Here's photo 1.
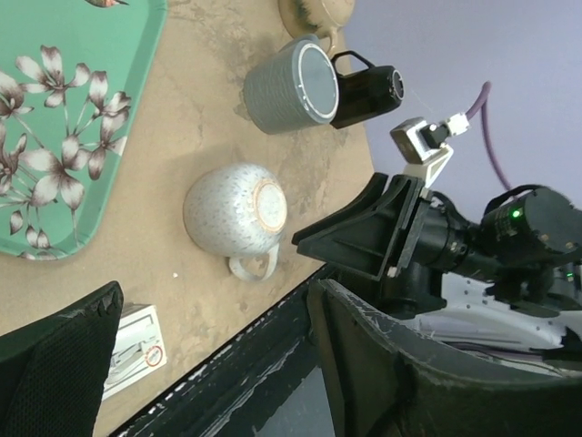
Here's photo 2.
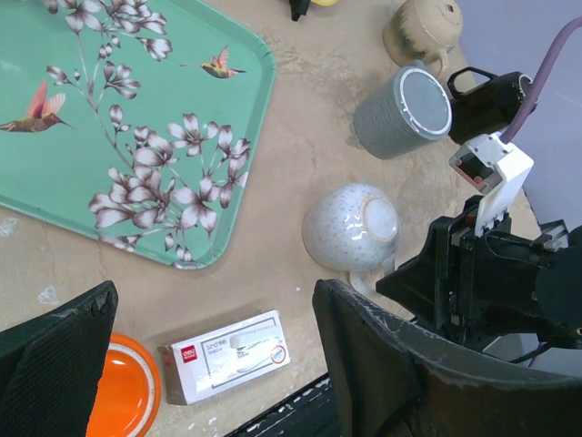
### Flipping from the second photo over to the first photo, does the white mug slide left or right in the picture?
left

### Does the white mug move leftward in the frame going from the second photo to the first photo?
yes

